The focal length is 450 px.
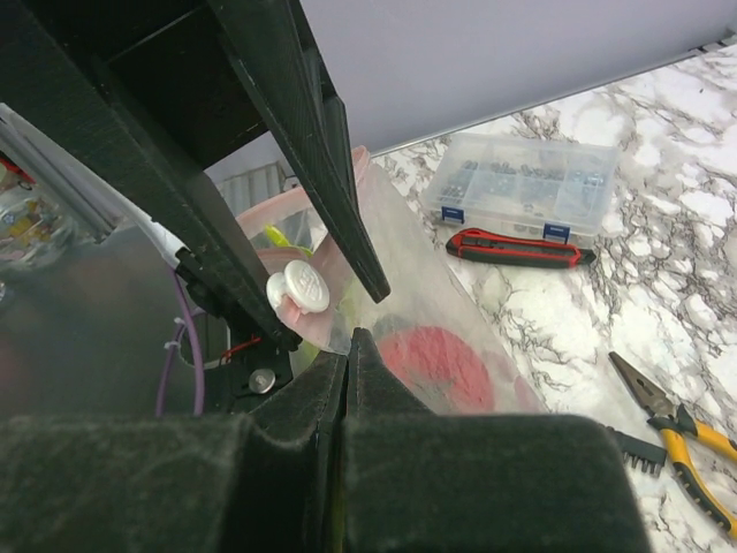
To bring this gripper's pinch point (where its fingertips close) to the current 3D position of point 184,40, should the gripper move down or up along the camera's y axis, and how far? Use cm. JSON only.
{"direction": "up", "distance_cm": 8.5}

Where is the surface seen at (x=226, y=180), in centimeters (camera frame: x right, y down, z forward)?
(-23.8, -16.2, 73.9)

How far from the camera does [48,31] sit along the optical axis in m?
0.093

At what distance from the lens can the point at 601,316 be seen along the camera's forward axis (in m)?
0.455

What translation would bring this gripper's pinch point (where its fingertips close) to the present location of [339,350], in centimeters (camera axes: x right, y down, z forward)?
(-0.2, -0.1, -3.0)

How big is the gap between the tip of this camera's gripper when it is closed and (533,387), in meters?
0.331

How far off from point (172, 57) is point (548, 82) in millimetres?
728

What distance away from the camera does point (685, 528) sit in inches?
13.36

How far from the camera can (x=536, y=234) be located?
1.661ft

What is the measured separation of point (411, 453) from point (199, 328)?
0.572 meters

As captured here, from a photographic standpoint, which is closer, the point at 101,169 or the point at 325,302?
the point at 101,169

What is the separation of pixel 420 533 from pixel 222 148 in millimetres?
154

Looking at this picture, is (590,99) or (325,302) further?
(590,99)

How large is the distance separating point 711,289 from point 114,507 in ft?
1.796

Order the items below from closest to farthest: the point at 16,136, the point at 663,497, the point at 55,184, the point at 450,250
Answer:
the point at 663,497 < the point at 450,250 < the point at 16,136 < the point at 55,184

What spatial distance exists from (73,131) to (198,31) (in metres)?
0.046

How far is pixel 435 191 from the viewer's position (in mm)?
557

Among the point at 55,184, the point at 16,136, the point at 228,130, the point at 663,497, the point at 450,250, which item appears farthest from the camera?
the point at 55,184

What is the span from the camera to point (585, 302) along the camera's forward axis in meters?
0.468

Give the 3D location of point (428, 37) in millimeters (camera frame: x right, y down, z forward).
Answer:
(80, -335, 624)

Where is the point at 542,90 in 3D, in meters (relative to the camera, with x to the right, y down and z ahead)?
(0.277, -0.304, 0.725)

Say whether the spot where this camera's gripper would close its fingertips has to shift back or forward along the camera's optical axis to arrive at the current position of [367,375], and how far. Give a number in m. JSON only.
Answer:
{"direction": "back", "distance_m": 0.049}

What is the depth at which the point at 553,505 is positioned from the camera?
3.0cm

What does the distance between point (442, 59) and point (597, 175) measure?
29.1 centimetres

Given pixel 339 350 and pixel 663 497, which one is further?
pixel 663 497

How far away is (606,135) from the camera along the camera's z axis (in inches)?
23.87

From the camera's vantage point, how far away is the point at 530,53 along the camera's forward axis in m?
0.673
